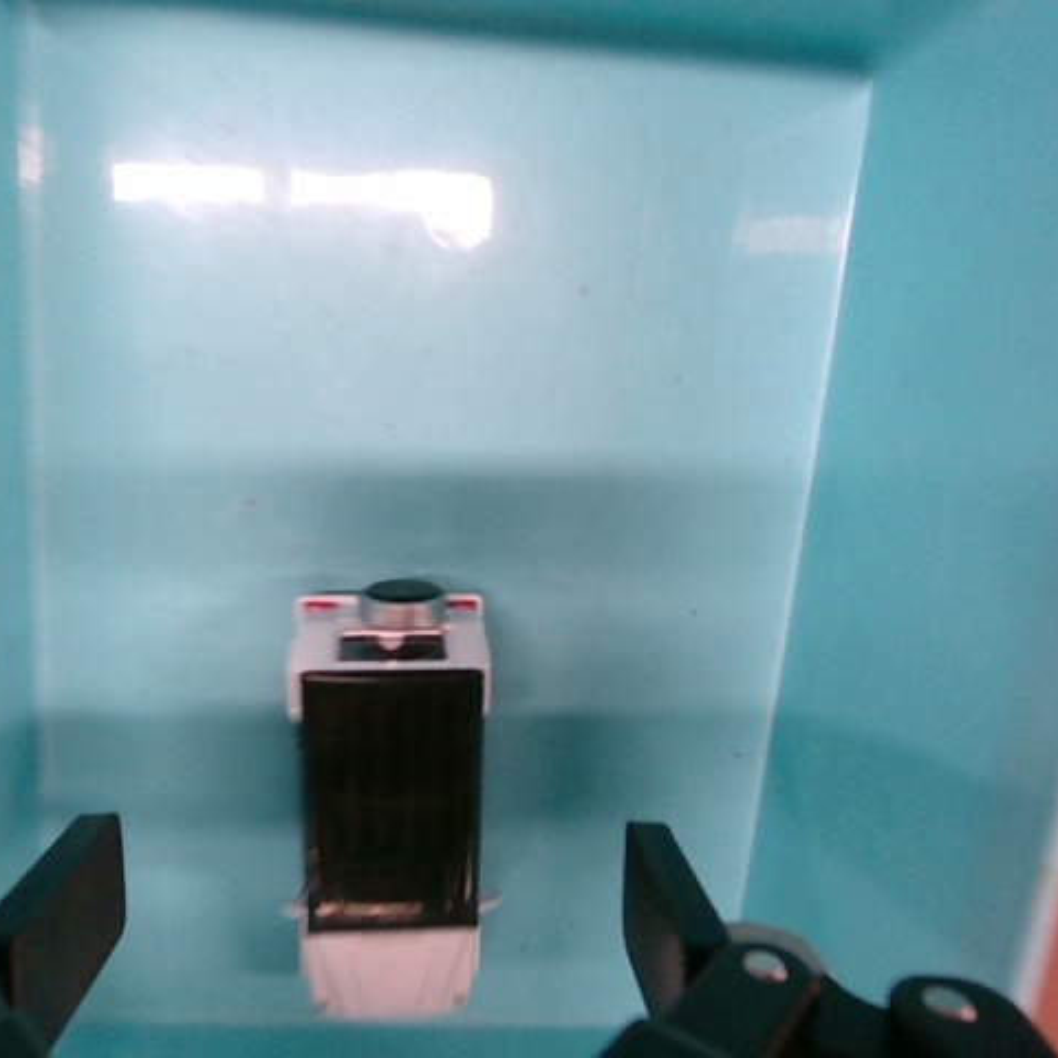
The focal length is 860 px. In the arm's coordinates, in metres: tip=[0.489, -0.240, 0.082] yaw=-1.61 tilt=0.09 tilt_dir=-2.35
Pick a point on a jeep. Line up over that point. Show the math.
Jeep: pixel (391, 818)
Where the gripper would land: (378, 754)
Error right in the image ≈ 0.003 m
Error up in the image ≈ -0.017 m
Image right, in the arm's axes = (cos(yaw), sin(yaw)) = (cos(-1.61), sin(-1.61)) = (-0.039, -0.999)
Image up, in the arm's axes = (-sin(yaw), cos(yaw)) = (0.999, -0.039)
Move = error right × image right + error up × image up = 0.003 × (-0.039, -0.999) + (-0.017) × (0.999, -0.039) = (-0.017, -0.002) m
Target = tip + move = (0.489, -0.240) + (-0.017, -0.002) = (0.472, -0.242) m
Length of the move = √((-0.017)² + (-0.002)²) = 0.017 m
Lined up before moving (within 0.02 m)? 0.017 < 0.02, so yes
